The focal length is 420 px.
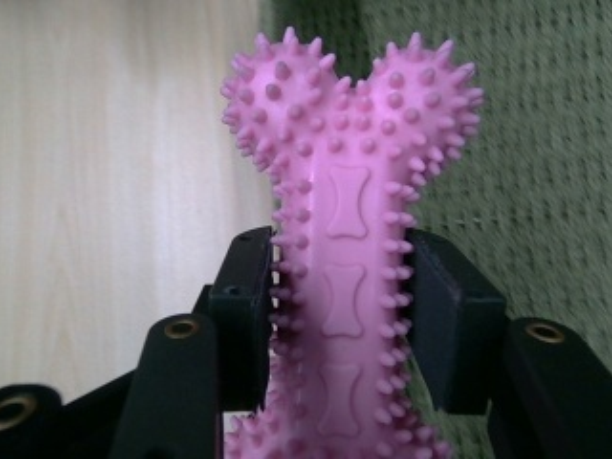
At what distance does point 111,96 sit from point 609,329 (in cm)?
36.5

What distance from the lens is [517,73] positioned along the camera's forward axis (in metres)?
0.28

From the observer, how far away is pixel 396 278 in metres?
0.08

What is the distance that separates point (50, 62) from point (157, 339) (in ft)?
1.13

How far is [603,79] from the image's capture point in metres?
0.27

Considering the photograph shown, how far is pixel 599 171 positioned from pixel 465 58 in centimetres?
11.2

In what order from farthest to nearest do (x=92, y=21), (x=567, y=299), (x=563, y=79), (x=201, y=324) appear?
(x=92, y=21) → (x=563, y=79) → (x=567, y=299) → (x=201, y=324)

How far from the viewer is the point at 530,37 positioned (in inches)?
11.18

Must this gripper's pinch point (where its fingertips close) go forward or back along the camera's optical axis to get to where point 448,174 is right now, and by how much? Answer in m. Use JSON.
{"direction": "forward", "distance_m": 0.158}

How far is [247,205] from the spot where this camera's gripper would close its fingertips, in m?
0.18

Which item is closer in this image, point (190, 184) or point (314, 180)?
point (314, 180)

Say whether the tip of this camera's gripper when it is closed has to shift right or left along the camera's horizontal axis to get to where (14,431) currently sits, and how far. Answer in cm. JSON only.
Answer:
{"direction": "left", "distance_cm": 4.0}

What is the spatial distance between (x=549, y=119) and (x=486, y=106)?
0.132 ft

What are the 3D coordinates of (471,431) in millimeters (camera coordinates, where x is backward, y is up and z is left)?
(-239, -116, -95)

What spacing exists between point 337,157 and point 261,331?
36 mm

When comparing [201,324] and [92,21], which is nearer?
[201,324]

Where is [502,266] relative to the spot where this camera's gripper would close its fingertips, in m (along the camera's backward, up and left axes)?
(-0.144, -0.016, -0.114)

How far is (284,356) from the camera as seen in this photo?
8.2 cm

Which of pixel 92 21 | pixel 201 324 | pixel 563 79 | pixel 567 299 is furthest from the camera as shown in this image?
pixel 92 21

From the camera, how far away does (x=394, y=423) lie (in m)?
0.08

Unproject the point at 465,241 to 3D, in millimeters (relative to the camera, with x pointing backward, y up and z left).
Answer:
(-261, -8, -99)

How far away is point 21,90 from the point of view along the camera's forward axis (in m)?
0.32

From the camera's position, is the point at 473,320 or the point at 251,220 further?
the point at 251,220

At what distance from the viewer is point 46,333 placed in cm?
27.6

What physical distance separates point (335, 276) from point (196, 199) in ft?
0.73

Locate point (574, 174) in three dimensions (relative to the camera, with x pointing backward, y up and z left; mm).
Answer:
(-264, 34, -169)

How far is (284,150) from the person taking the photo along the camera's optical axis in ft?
0.28
